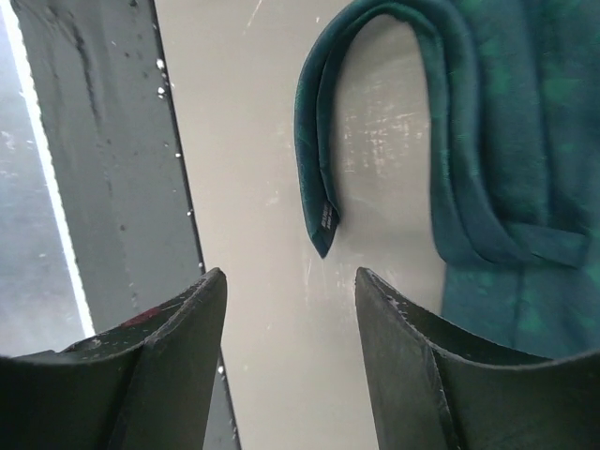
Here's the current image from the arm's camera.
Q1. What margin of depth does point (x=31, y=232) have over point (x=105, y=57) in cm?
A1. around 6.4cm

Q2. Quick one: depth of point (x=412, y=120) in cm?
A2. around 17.4cm

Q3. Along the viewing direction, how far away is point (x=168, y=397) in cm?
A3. around 8.1cm

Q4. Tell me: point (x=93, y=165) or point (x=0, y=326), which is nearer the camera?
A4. point (x=93, y=165)

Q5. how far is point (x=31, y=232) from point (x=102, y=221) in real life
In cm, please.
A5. around 8.6cm

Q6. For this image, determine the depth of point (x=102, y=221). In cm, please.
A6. around 26.3cm

